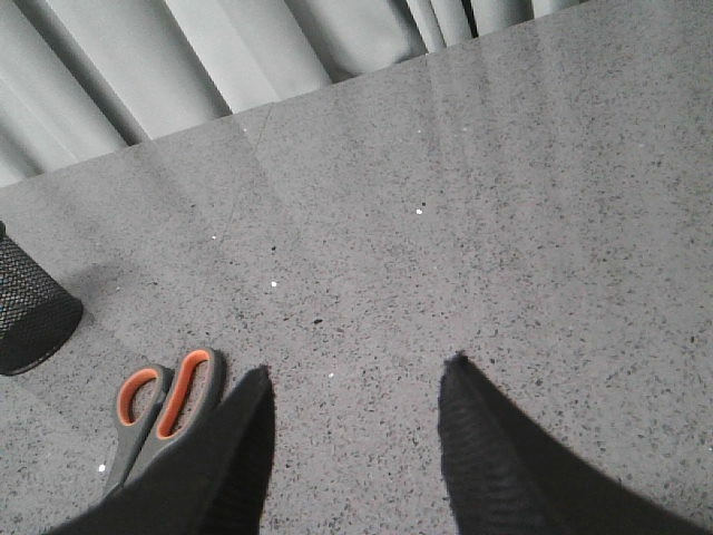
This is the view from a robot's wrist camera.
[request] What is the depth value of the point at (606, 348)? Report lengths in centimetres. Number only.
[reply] 27.7
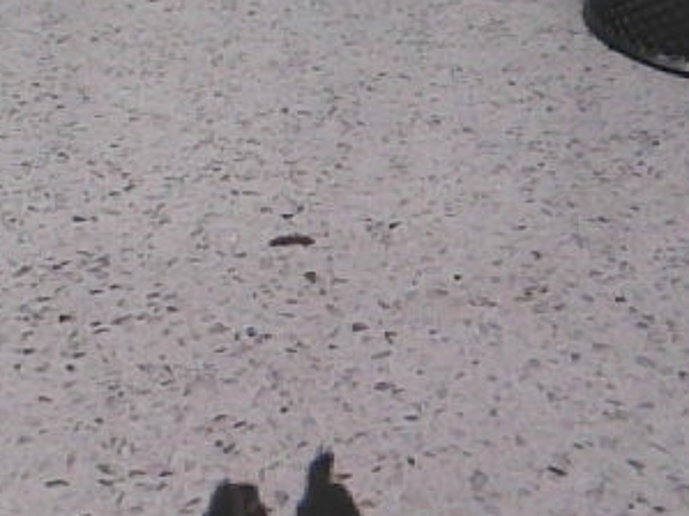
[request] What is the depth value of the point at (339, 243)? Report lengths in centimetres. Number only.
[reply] 23.7
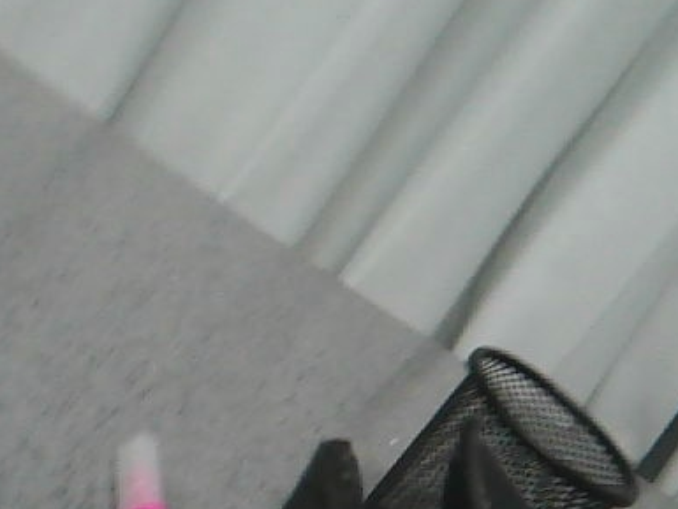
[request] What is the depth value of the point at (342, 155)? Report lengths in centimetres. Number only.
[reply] 63.1
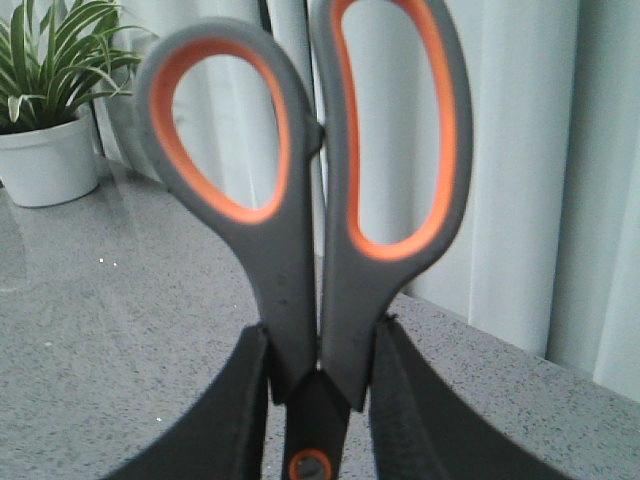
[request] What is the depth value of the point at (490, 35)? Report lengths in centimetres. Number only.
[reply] 36.2
